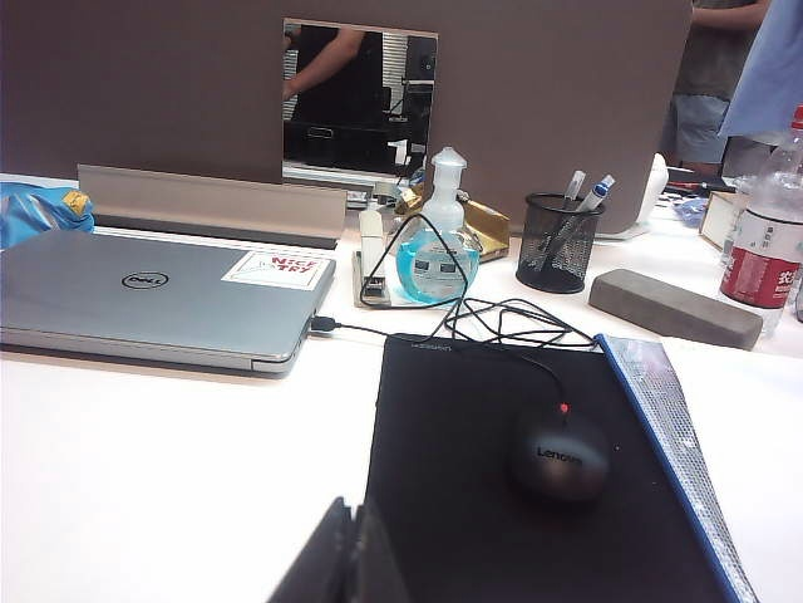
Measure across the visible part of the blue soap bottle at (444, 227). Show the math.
Physical size ~ 15.3 cm
Endpoints: (426, 303), (462, 157)
Apparent size = sqrt((462 - 426)**2 + (303 - 157)**2) = 150 px
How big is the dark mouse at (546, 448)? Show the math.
Physical size ~ 5.9 cm
Endpoints: (513, 440), (609, 464)
Apparent size = sqrt((609 - 513)**2 + (464 - 440)**2) = 99 px
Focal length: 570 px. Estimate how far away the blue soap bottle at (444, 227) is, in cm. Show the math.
Distance from the camera = focal length * physical size / apparent size = 570 * 15.3 / 150 = 58.1 cm
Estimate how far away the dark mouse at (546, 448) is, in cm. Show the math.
Distance from the camera = focal length * physical size / apparent size = 570 * 5.9 / 99 = 34.0 cm
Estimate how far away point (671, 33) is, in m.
0.740
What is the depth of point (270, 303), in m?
0.521
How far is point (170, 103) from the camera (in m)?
0.782
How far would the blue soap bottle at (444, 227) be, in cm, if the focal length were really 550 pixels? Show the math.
Distance from the camera = focal length * physical size / apparent size = 550 * 15.3 / 150 = 56.1 cm
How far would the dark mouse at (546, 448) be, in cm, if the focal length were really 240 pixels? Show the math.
Distance from the camera = focal length * physical size / apparent size = 240 * 5.9 / 99 = 14.3 cm
